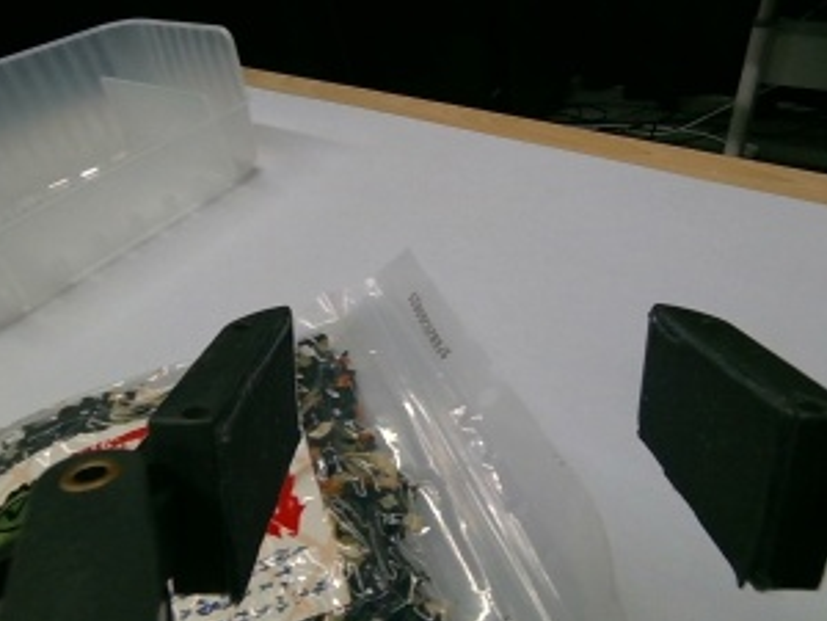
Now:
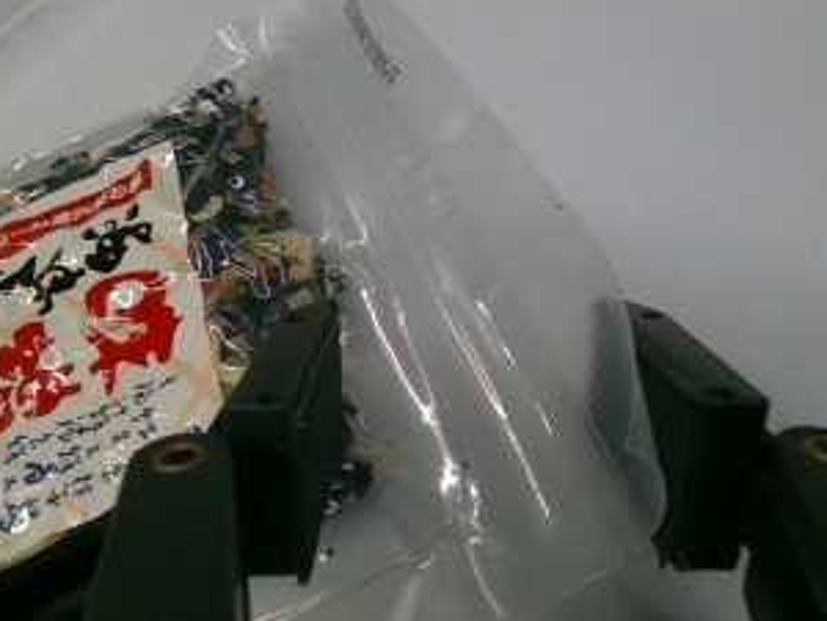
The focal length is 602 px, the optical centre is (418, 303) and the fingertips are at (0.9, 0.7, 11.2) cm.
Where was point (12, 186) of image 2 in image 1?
[160, 388]
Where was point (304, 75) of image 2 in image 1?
[380, 340]
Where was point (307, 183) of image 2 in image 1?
[385, 418]
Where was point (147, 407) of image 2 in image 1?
[286, 566]
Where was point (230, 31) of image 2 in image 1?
[324, 298]
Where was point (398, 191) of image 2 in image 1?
[451, 434]
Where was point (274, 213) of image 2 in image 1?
[367, 438]
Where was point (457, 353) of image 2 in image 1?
[499, 550]
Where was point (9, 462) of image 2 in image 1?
[182, 598]
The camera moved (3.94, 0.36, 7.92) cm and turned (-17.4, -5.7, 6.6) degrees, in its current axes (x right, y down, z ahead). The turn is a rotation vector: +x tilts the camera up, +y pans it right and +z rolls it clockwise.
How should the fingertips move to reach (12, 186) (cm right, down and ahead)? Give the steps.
Same point in image 1: (160, 388)
Lens distortion: small
Without the rotation = (160, 388) rotated by (17.4, 5.7, -6.6) degrees = (230, 229)
Disparity in x = 230 - 12 = 218 px
Pixels from centre = 230 - 418 = -188 px
Depth = (focal length · move right - pixels from centre · move ahead) / disparity = (602 · 3.94 - (-188) · 7.92) / 218 = (2371.88 - (-1488.96)) / 218 = 3860.84 / 218 = 17.7 cm
Right of the camera ≈ -12.1 cm
Down from the camera ≈ -3.5 cm
From the fingertips = (right, down, depth) - fingertips = (-12.1, -3.5, 17.7) - (0.9, 0.7, 11.2) = (-13.0, -4.2, 6.5) cm
Is that point where the fingertips would close? no
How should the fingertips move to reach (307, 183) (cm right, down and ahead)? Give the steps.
Same point in image 1: (385, 418)
Lens distortion: small
Without the rotation = (385, 418) rotated by (17.4, 5.7, -6.6) degrees = (448, 233)
Disparity in x = 448 - 307 = 141 px
Pixels from centre = 448 - 418 = 30 px
Depth = (focal length · move right - pixels from centre · move ahead) / disparity = (602 · 3.94 - 30 · 7.92) / 141 = (2371.88 - 237.6) / 141 = 2134.28 / 141 = 15.1 cm
Right of the camera = (x - centre x) · depth / focal length = (307 - 418) · 15.1 / 602 = -2.8 cm
Down from the camera = (y - centre y) · depth / focal length = (183 - 303) · 15.1 / 602 = -3.0 cm
From the fingertips = (right, down, depth) - fingertips = (-2.8, -3.0, 15.1) - (0.9, 0.7, 11.2) = (-3.7, -3.7, 3.9) cm
Is that point where the fingertips would close? no
